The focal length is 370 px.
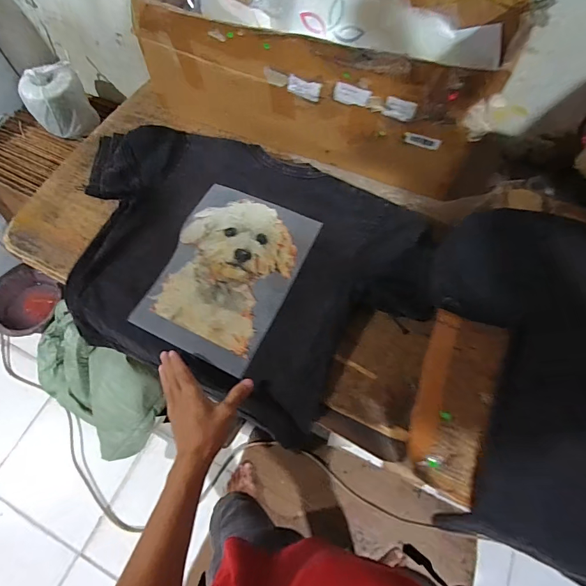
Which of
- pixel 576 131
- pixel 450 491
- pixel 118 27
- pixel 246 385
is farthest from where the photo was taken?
pixel 118 27

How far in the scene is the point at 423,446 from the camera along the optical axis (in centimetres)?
41.8

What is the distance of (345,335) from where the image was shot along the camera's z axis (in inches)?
22.75

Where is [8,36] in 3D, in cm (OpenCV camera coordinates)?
(-93.7, -84.6, 111.9)

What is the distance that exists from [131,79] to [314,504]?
57.79 inches

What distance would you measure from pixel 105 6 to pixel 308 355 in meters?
0.985

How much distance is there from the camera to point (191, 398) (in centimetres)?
49.5

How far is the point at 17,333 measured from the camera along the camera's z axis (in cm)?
130.8

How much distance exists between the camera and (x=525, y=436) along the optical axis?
41.2 centimetres

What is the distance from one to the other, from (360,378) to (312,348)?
0.084 meters

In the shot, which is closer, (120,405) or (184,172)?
(184,172)

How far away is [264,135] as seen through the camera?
719 mm

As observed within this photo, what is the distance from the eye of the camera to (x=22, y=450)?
1333mm

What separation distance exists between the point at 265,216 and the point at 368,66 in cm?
28.7

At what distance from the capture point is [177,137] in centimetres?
70.7

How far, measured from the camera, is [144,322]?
58.3 cm

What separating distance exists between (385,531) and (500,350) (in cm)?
105.7

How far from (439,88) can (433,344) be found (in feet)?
1.093

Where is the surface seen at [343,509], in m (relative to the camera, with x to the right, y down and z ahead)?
(0.161, 0.700, 1.290)

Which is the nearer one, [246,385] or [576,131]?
[246,385]

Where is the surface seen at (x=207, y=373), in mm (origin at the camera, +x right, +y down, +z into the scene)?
(-130, 119, 571)

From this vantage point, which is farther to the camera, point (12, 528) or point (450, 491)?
point (12, 528)

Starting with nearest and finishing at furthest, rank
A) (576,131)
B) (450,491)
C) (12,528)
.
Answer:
(450,491)
(576,131)
(12,528)
